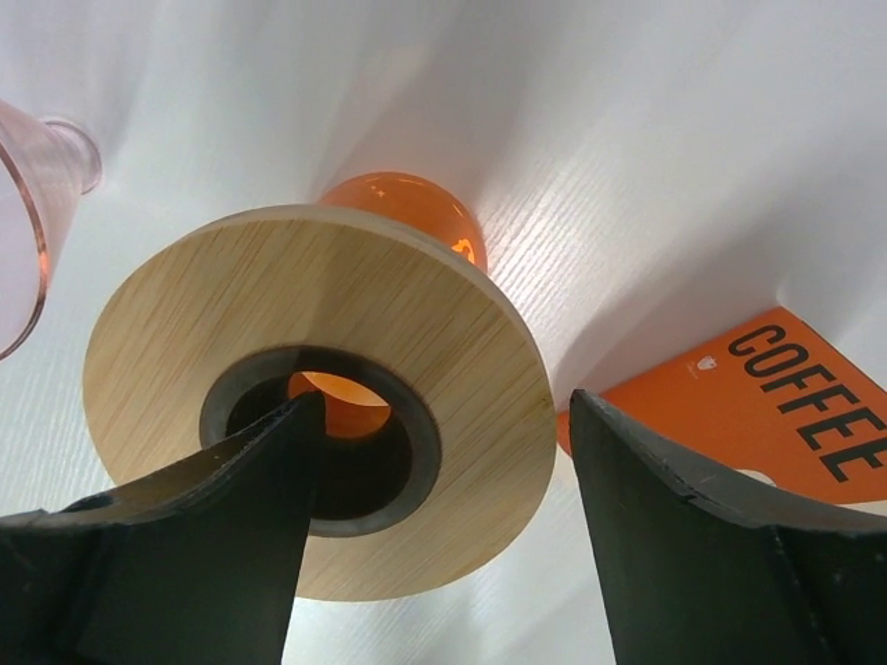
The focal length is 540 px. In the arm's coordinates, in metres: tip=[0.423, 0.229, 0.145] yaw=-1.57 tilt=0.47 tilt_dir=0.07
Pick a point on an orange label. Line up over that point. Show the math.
Orange label: at (765, 398)
Going straight down, the gripper lands at: (445, 397)
Gap right in the image ≈ 0.126 m
Gap up in the image ≈ -0.037 m
Image right, in the arm's axes = (cos(yaw), sin(yaw)) = (cos(-1.57), sin(-1.57)) = (0.001, -1.000)
Image up, in the arm's axes = (-sin(yaw), cos(yaw)) = (1.000, 0.001)
Move = gap right × image right + gap up × image up = 0.126 × (0.001, -1.000) + (-0.037) × (1.000, 0.001) = (-0.037, -0.126) m
Target = tip + move = (0.423, 0.229) + (-0.037, -0.126) = (0.386, 0.103) m
Distance to move = √((-0.037)² + (-0.126)²) = 0.131 m
Lined up already (within 0.02 m)? 0.131 ≥ 0.02, so no
